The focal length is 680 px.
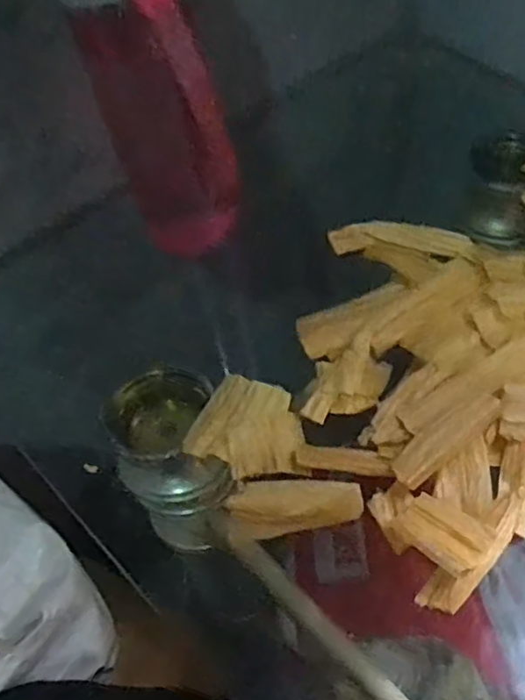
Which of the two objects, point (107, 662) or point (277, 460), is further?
point (107, 662)

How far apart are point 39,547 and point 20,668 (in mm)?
82

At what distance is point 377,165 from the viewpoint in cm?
67.0

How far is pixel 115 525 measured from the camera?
53.9 cm

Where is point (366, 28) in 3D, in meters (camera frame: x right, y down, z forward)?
(0.094, -0.264, 0.623)

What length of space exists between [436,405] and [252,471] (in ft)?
0.369

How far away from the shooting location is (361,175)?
67.4 centimetres

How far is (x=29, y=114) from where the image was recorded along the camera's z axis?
1.769 ft

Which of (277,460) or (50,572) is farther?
(50,572)

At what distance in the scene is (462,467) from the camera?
358 millimetres

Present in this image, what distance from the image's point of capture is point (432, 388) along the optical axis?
0.391 metres

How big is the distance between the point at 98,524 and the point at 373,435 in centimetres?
25.0

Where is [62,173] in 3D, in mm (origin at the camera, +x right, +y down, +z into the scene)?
(-145, -125, 572)

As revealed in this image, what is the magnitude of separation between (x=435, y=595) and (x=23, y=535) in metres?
0.278

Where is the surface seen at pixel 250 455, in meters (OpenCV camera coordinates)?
(-0.005, 0.064, 0.394)

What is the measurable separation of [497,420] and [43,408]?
0.422 meters

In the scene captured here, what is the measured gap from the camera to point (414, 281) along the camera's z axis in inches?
17.84

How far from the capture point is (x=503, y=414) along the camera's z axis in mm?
368

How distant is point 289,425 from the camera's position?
404mm

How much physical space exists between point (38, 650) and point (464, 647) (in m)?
0.346
